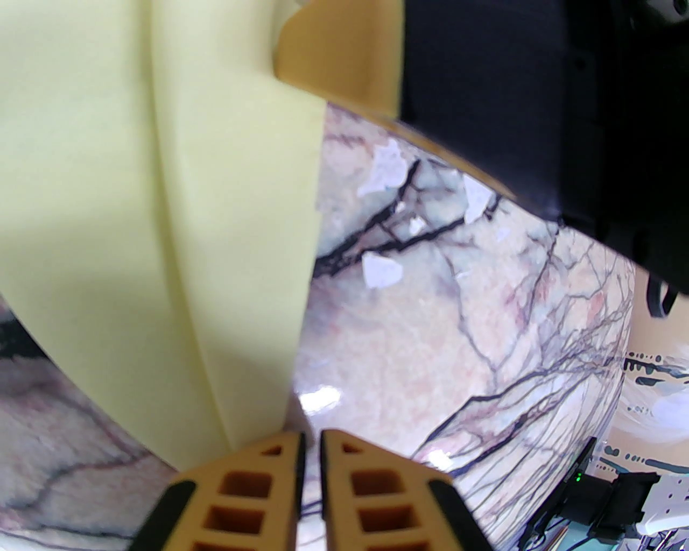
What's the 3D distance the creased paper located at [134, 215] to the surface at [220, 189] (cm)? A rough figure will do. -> I get 2 cm.
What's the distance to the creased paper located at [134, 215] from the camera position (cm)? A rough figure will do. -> Maybe 7 cm.
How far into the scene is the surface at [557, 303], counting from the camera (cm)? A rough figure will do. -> Depth: 18 cm.
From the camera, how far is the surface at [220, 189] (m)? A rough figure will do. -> Approximately 0.08 m.
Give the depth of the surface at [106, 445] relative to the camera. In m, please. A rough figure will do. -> Somewhere near 0.07 m.
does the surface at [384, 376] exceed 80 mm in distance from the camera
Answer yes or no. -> Yes.
